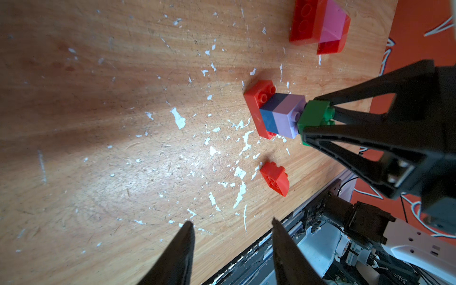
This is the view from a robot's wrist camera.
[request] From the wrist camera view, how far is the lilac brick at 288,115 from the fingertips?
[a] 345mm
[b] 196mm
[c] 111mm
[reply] c
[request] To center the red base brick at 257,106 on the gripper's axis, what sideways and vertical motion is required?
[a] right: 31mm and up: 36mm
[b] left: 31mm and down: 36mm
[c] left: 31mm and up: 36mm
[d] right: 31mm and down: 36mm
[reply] a
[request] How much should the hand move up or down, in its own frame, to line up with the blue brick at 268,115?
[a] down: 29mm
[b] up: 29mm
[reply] b
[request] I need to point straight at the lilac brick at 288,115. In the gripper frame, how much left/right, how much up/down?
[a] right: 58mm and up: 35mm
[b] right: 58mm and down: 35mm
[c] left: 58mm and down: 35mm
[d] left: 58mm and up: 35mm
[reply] a
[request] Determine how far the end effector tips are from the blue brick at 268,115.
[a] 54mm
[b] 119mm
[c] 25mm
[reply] b
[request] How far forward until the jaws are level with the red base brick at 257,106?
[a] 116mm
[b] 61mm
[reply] a
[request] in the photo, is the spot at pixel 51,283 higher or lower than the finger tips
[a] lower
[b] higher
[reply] a
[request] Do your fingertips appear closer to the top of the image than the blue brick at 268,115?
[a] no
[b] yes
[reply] a
